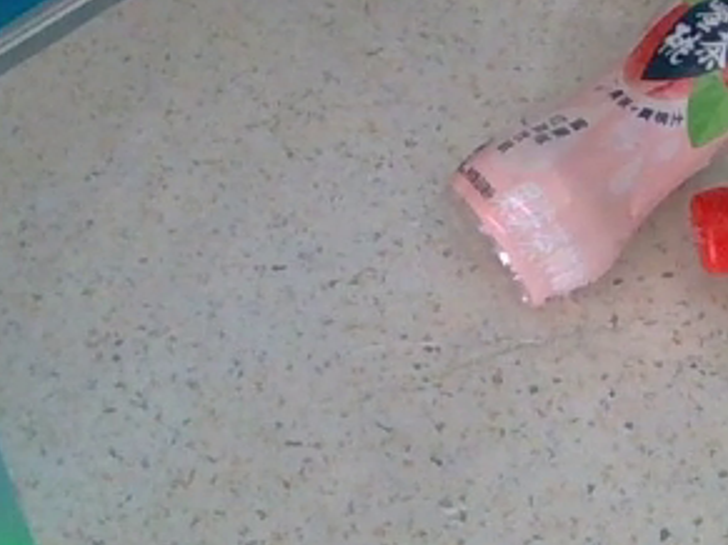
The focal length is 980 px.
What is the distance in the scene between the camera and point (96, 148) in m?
0.475

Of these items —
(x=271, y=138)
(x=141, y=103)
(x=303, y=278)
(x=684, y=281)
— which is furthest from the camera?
(x=141, y=103)

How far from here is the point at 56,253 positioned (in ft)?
1.472

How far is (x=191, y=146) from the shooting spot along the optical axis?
46.0 centimetres

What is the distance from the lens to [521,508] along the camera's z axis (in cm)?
34.1

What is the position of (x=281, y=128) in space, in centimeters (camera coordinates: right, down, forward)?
(-3.8, -6.7, 45.2)

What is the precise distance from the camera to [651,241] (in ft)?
1.233

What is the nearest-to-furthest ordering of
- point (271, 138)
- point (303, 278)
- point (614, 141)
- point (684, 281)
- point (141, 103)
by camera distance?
point (614, 141) → point (684, 281) → point (303, 278) → point (271, 138) → point (141, 103)

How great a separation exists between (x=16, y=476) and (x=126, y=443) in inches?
1.86

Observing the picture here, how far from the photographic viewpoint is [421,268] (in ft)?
1.300

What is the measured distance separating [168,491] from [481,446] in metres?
0.120

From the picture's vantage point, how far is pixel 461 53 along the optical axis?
446 millimetres

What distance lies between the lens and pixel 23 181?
0.476m

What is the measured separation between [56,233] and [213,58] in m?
0.115

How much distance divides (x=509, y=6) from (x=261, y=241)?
0.528 feet

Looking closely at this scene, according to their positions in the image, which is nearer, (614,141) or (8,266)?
(614,141)

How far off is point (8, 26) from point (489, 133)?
0.314 meters

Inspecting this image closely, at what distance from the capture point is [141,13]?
51.4 centimetres

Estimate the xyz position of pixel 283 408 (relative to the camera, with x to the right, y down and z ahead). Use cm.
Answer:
(-3.1, 5.2, 38.2)

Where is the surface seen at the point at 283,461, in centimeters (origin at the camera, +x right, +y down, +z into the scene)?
(-3.0, 7.0, 37.2)

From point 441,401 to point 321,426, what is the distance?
4.6 cm

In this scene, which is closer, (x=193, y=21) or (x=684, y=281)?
(x=684, y=281)

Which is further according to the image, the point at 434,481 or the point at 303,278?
the point at 303,278
